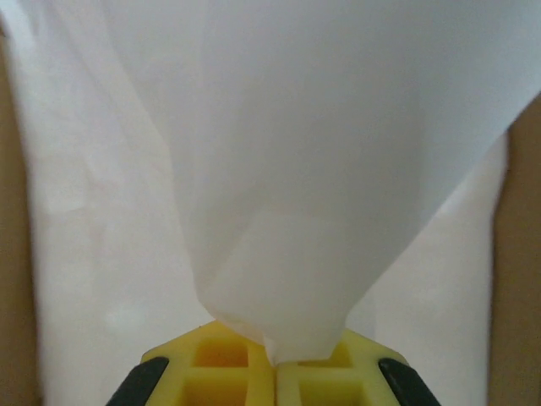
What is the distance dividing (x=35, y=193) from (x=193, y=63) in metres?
0.087

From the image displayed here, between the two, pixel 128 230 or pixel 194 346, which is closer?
pixel 194 346

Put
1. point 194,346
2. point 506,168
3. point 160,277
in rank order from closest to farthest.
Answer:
point 194,346, point 506,168, point 160,277

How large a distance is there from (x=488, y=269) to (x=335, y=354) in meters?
0.096

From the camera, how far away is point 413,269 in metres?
0.130

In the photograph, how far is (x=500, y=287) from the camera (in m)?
0.131

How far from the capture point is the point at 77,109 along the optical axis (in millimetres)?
132

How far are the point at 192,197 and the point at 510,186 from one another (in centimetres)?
12.4

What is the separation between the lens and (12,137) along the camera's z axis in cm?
13.5

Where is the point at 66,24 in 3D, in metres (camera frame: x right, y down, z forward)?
(-0.078, -0.068, 0.126)

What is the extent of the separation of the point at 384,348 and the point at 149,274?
0.107m

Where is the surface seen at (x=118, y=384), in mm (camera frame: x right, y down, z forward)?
(-69, 84, 152)

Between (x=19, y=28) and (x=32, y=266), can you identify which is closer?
(x=19, y=28)

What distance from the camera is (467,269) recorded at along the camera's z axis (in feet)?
0.428

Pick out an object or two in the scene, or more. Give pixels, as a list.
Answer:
- white paper napkin (279, 169)

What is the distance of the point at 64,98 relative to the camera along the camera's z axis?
0.431 ft

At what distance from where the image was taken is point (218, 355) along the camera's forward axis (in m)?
0.073

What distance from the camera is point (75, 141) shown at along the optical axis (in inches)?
5.30
